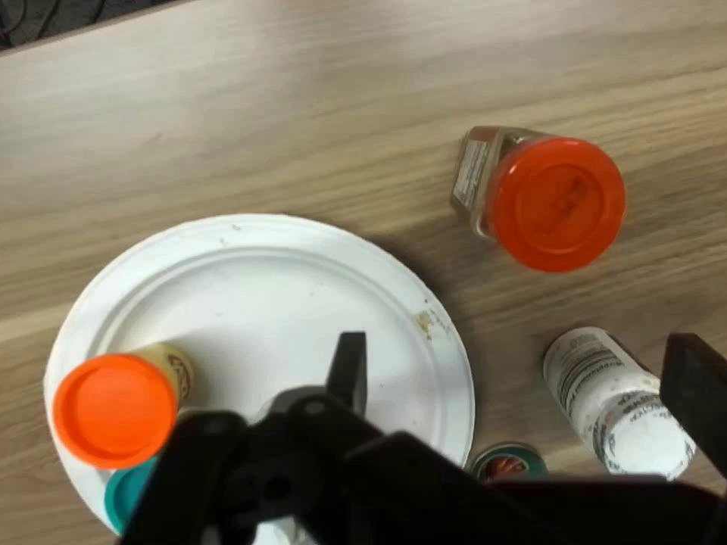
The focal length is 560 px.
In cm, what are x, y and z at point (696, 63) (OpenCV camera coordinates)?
(16.1, -10.2, 25.8)

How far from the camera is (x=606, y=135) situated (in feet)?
0.88

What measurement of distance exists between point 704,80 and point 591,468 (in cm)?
22.2

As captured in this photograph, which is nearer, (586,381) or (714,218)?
(586,381)

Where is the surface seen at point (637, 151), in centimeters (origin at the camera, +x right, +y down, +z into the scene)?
(13.8, -6.2, 27.0)

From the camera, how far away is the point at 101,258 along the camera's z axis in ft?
0.97

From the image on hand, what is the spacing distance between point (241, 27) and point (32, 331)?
191 mm

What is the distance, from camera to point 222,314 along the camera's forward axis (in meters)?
0.30

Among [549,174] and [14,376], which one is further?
[14,376]

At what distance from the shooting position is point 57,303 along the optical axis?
0.999ft

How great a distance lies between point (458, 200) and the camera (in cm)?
24.9

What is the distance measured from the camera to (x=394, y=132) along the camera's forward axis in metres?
0.27

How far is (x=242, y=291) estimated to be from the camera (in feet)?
0.97

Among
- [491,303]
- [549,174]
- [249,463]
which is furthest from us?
[491,303]

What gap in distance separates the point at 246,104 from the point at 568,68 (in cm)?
15.6

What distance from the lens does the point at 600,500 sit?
0.09 metres

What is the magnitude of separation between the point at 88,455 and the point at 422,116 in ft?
0.71

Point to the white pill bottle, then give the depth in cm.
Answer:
[600,386], 24.0 cm
